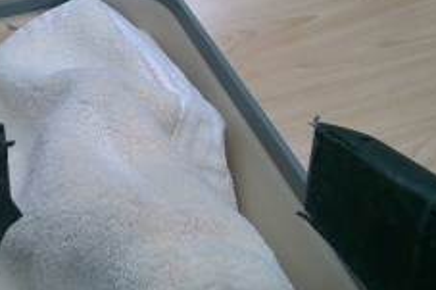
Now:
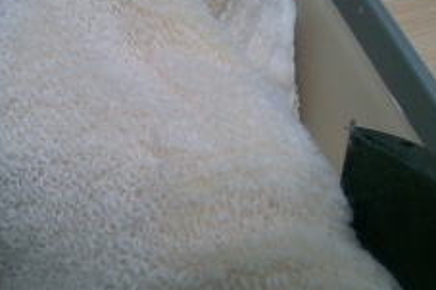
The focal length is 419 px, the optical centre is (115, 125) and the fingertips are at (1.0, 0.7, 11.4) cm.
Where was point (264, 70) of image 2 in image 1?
[204, 163]
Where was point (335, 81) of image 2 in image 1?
[252, 169]
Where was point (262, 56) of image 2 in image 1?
[202, 154]
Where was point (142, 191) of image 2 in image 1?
[131, 223]
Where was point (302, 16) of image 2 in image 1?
[229, 127]
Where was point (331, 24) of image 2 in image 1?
[246, 133]
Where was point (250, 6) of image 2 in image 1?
[191, 125]
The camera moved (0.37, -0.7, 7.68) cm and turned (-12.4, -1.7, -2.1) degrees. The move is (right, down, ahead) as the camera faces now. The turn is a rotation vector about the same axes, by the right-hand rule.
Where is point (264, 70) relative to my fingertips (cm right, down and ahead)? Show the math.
Same point in image 1: (204, 163)
Lens distortion: small
Without the rotation = (204, 163) rotated by (12.4, 1.7, 2.1) degrees = (218, 75)
Shift in x = 218 - 264 = -46 px
Pixels from centre = 218 - 115 = 103 px
Depth = (focal length · move right - pixels from centre · move ahead) / shift = (419 · 0.37 - 103 · 7.68) / (-46) = (155.03 - 791.04) / (-46) = -636.01 / (-46) = 13.8 cm
Right of the camera = (x - centre x) · depth / focal length = (264 - 115) · 13.8 / 419 = 4.9 cm
Down from the camera = (y - centre y) · depth / focal length = (70 - 125) · 13.8 / 419 = -1.8 cm
Offset = (right, down, depth) - fingertips = (4.9, -1.8, 13.8) - (1.0, 0.7, 11.4) = (3.9, -2.5, 2.4) cm
Is that point where the fingertips would close? no
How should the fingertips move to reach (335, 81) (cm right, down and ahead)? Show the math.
Same point in image 1: (252, 169)
Lens distortion: small
Without the rotation = (252, 169) rotated by (12.4, 1.7, 2.1) degrees = (266, 83)
Shift in x = 266 - 335 = -69 px
Pixels from centre = 266 - 115 = 151 px
Depth = (focal length · move right - pixels from centre · move ahead) / shift = (419 · 0.37 - 151 · 7.68) / (-69) = (155.03 - 1159.68) / (-69) = -1004.65 / (-69) = 14.6 cm
Right of the camera = (x - centre x) · depth / focal length = (335 - 115) · 14.6 / 419 = 7.7 cm
Down from the camera = (y - centre y) · depth / focal length = (81 - 125) · 14.6 / 419 = -1.5 cm
Offset = (right, down, depth) - fingertips = (7.7, -1.5, 14.6) - (1.0, 0.7, 11.4) = (6.7, -2.2, 3.2) cm
Is that point where the fingertips would close? no
